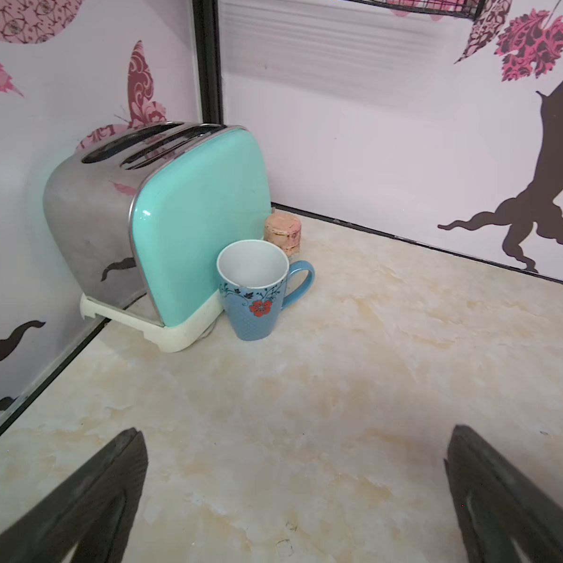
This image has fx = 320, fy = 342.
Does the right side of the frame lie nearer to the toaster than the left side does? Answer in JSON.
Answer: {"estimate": "no"}
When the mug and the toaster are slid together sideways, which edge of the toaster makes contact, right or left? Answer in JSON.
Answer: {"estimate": "right"}
